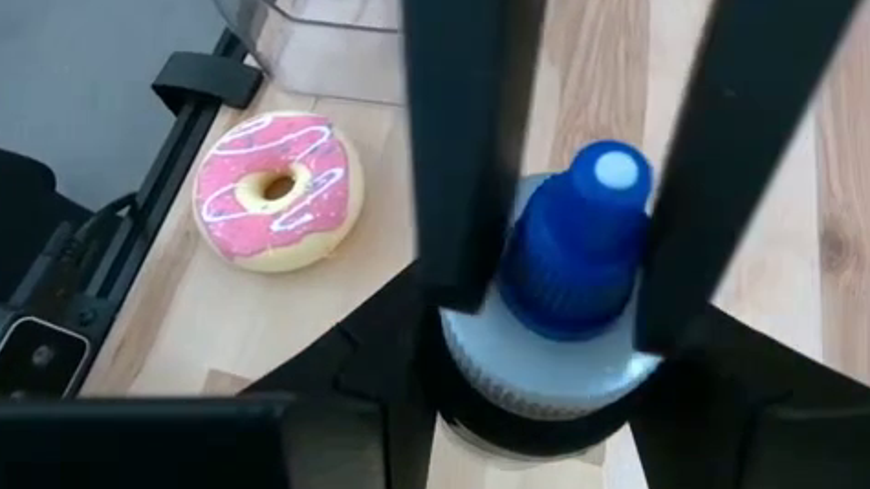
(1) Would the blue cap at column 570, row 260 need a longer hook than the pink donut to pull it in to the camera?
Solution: No.
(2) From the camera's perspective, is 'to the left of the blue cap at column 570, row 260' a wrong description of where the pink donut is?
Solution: No.
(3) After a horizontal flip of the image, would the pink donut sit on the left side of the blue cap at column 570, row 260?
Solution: No.
